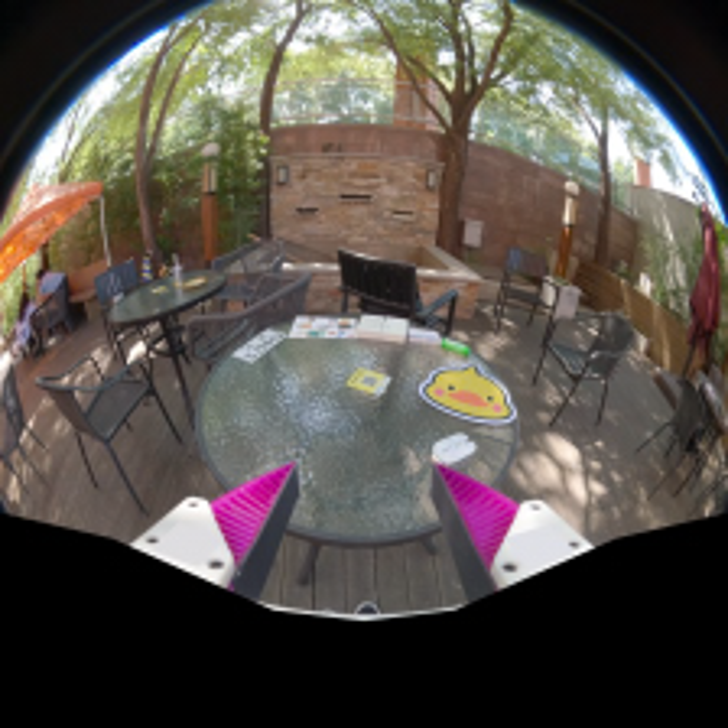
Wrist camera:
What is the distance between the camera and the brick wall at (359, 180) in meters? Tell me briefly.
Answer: About 3.57 m from the camera.
